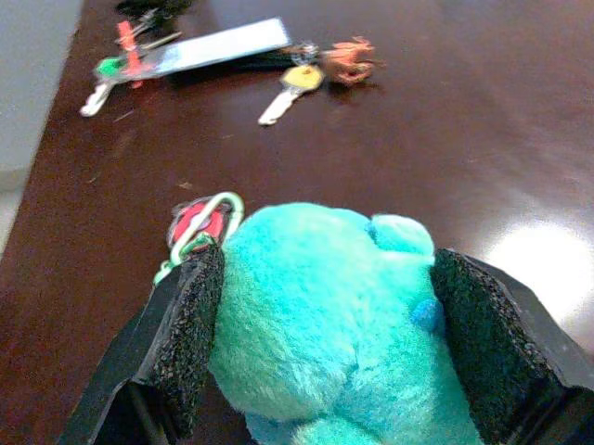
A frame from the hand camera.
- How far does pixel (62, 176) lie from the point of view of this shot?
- Around 0.217 m.
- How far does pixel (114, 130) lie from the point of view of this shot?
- Around 0.234 m.
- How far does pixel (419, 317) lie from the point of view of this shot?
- Around 0.098 m.
